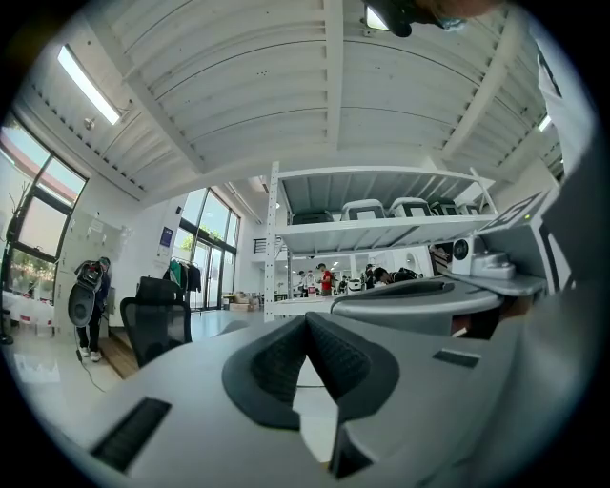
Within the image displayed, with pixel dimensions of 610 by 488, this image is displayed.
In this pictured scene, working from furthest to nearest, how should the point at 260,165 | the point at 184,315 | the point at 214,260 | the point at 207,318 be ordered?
1. the point at 214,260
2. the point at 207,318
3. the point at 260,165
4. the point at 184,315

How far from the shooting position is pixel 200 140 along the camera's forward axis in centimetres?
141.9

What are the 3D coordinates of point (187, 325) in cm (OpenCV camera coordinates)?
(-83.4, 60.1, 77.5)

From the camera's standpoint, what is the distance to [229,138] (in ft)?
4.902

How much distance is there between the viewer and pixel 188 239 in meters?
3.578

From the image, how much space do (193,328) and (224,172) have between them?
10.289 feet

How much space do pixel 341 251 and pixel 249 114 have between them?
179.5 cm

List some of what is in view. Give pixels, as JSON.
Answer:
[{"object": "black chair", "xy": [157, 324]}]

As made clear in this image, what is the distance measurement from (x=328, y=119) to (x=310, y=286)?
5.621 feet

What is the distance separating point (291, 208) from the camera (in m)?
1.337

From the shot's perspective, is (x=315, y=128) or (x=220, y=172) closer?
(x=315, y=128)

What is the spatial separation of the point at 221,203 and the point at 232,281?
10.879 feet

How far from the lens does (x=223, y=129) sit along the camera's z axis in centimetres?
135.4

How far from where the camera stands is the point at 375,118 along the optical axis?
132.8 cm

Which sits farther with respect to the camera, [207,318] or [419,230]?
[207,318]

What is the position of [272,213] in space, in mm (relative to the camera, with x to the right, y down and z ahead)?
(-187, -160, 821)

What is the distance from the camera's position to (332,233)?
865 mm

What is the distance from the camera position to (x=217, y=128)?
4.340 feet
